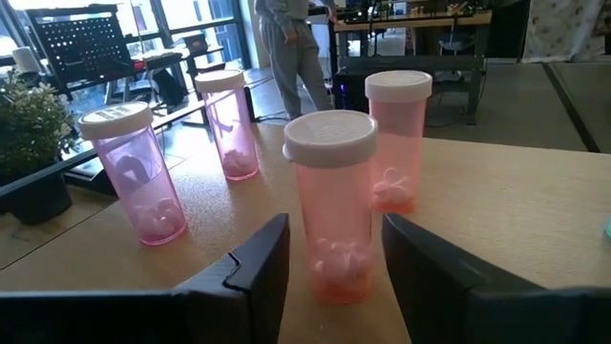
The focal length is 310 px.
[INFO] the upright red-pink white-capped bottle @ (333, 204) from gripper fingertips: 2.6 cm
